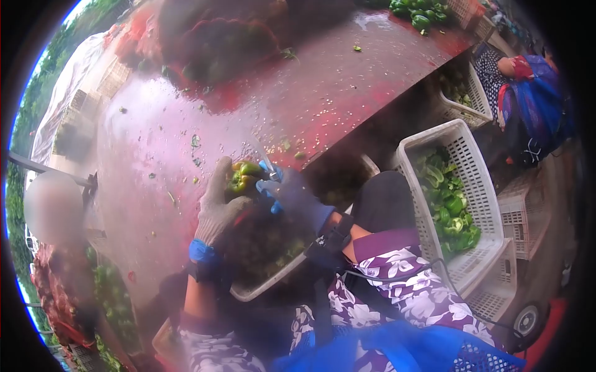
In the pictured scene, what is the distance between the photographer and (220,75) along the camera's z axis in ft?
1.619

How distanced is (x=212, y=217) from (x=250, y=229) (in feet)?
0.950

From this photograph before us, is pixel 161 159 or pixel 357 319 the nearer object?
pixel 357 319

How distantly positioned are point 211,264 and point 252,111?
37.6 centimetres

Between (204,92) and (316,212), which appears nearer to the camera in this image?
(316,212)

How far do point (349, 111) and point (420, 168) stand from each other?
13.23 inches

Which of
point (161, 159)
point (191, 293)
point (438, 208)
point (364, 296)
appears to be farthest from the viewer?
point (438, 208)

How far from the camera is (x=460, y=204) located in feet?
1.720

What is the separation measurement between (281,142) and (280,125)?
0.045m

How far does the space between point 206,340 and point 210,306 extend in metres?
0.068

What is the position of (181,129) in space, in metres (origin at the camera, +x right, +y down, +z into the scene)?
(-0.349, -0.200, 0.476)

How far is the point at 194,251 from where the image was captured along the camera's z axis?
0.278 m

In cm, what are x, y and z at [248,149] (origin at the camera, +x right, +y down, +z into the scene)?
(-11.3, -11.1, 43.2)

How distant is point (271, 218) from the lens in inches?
20.93

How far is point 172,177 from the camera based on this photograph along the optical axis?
1.469 ft

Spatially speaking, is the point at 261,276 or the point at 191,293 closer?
the point at 191,293

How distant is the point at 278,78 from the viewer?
46.3 centimetres

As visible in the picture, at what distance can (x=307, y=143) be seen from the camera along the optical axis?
412mm

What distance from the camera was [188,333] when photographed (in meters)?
0.226

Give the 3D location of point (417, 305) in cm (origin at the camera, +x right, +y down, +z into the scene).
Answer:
(17.5, 15.8, 20.3)

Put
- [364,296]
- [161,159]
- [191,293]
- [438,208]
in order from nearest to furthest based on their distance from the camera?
[191,293] → [364,296] → [161,159] → [438,208]

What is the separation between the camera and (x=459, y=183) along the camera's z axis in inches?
21.37

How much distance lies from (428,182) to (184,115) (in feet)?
2.741
